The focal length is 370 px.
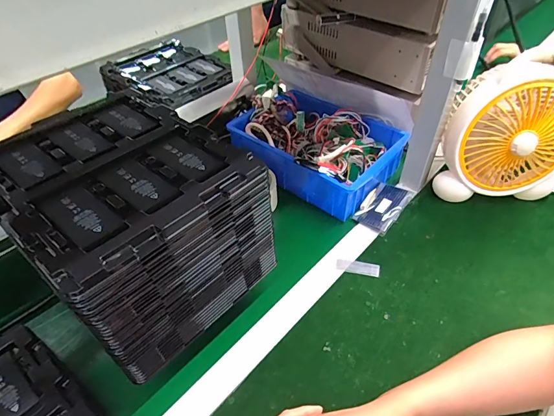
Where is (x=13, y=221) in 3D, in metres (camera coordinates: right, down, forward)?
(-0.235, 0.013, 0.345)

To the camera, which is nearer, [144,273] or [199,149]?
[144,273]

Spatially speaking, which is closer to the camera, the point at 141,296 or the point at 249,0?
the point at 249,0

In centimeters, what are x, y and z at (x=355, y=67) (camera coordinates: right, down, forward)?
(16.5, -29.1, 77.4)

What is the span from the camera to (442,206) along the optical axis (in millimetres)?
648

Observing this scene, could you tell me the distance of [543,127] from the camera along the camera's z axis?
552 mm

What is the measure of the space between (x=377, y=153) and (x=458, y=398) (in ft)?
1.346

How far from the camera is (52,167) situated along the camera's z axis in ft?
1.349

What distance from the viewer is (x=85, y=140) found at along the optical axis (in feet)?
1.465

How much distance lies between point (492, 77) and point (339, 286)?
396 mm

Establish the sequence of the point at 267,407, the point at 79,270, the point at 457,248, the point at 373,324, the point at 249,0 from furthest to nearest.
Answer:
the point at 457,248
the point at 373,324
the point at 267,407
the point at 79,270
the point at 249,0

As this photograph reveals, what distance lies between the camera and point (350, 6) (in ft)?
2.416

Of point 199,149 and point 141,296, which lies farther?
point 199,149

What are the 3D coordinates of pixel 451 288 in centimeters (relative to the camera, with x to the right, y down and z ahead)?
(25.9, 12.0, 52.3)

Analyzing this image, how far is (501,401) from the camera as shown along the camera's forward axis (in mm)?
368

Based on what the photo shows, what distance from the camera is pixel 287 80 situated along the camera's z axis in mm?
798

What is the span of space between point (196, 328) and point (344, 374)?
0.190 m

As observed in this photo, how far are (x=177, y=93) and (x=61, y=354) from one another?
581 mm

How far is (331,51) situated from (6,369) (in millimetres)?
775

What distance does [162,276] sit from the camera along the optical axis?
0.349m

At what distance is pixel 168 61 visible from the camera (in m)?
0.986

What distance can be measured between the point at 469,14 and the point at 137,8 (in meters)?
0.441

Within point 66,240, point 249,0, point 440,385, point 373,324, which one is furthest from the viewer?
point 373,324
